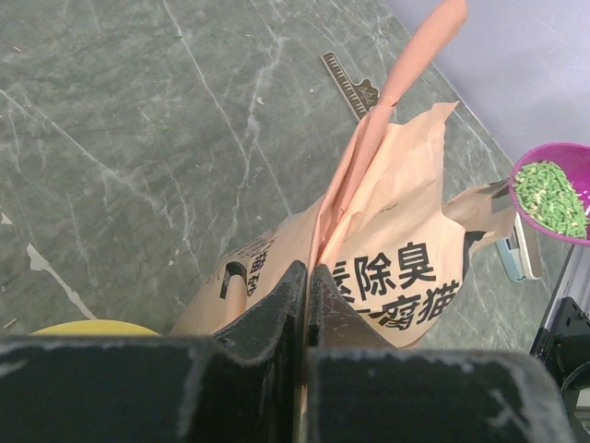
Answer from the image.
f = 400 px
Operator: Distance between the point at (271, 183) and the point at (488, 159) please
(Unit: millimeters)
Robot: 386 millimeters
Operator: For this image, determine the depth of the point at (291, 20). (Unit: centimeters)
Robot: 52.1 centimeters
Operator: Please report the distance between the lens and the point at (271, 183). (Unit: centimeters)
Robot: 41.3 centimeters
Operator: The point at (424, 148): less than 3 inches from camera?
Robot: Nope
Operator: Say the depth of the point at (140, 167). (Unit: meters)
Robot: 0.361 meters
